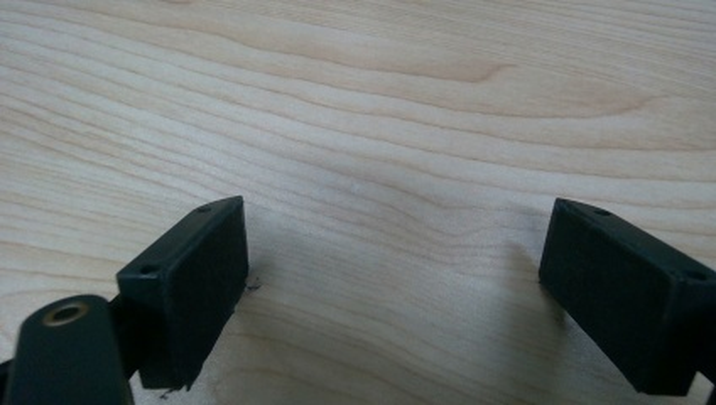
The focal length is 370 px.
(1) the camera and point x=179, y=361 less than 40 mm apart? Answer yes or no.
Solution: no
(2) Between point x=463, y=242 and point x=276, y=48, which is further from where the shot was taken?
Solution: point x=276, y=48
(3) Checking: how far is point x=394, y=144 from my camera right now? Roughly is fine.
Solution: 120 mm
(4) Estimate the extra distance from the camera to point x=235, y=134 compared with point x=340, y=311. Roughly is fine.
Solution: 27 mm
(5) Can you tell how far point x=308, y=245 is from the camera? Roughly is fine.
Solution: 104 mm
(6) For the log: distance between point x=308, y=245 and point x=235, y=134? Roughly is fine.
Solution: 48 mm
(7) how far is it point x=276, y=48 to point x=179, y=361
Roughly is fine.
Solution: 119 mm
